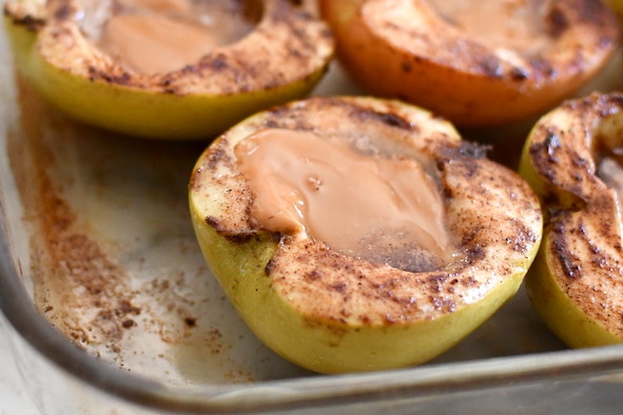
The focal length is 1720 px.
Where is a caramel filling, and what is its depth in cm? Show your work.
Pixel: (346, 198)
Edges: (235, 151), (449, 241)
Size in the image = sqrt((449 - 235)^2 + (241 - 151)^2) = 232 px
Actual size ≈ 4.9 cm
Distance from the camera = focal length * actual size / size in the image = 1720 * 4.9 / 232 = 36.3 cm
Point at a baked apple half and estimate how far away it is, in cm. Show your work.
Pixel: (361, 232)
Edges: (189, 200), (532, 258)
Size in the image = sqrt((532 - 189)^2 + (258 - 200)^2) = 348 px
Actual size ≈ 7.2 cm
Distance from the camera = focal length * actual size / size in the image = 1720 * 7.2 / 348 = 35.6 cm
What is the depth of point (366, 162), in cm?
37.0
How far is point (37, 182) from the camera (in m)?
0.397
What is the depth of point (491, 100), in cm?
40.3
